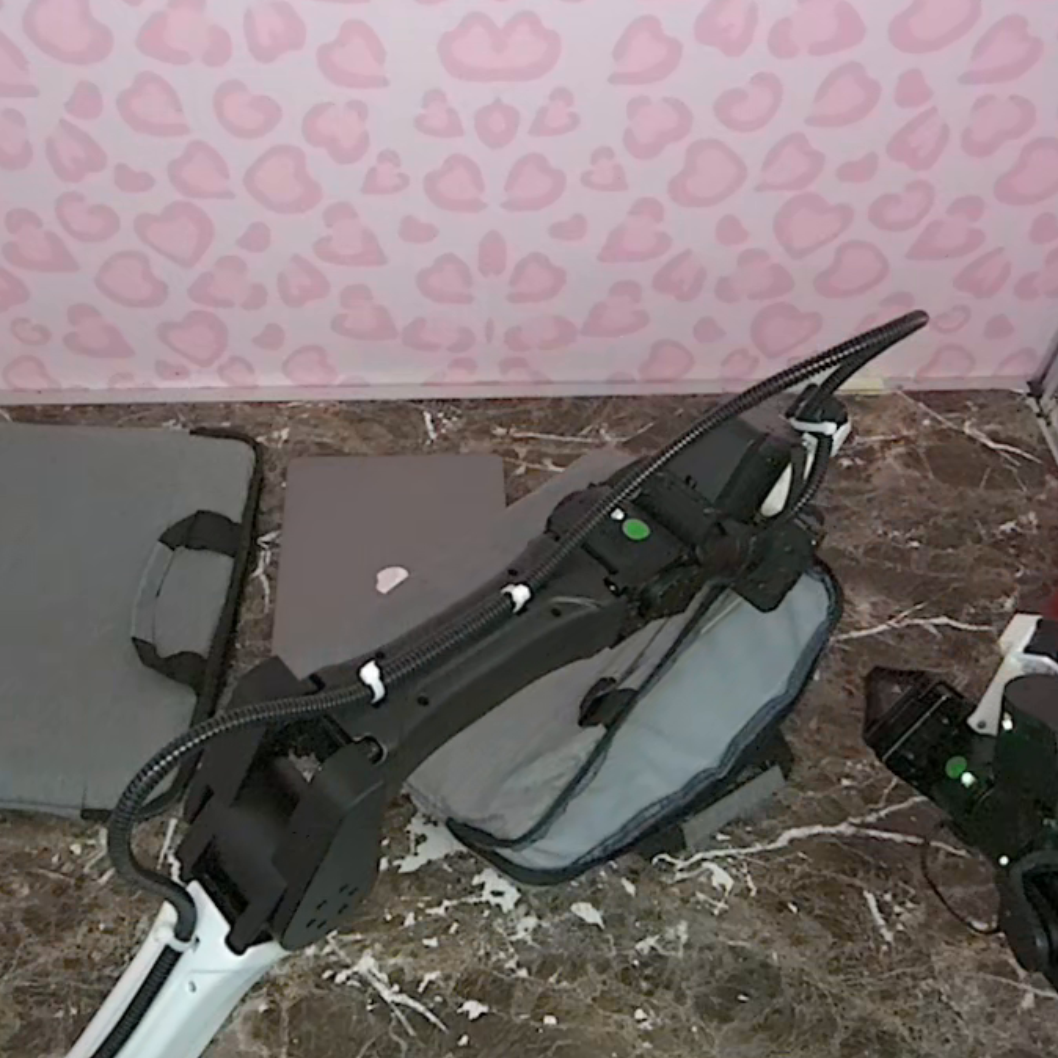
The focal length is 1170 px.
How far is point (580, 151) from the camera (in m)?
1.063
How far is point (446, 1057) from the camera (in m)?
0.825
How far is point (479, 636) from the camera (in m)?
0.604
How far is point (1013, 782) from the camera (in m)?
0.669
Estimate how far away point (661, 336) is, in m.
1.229
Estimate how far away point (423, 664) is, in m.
0.584
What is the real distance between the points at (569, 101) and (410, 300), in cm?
26.0
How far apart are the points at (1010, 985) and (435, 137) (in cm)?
81.8
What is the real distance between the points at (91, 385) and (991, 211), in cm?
92.5
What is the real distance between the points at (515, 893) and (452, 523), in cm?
36.4
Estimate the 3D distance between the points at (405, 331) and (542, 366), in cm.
15.2
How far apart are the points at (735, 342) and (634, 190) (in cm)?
23.0
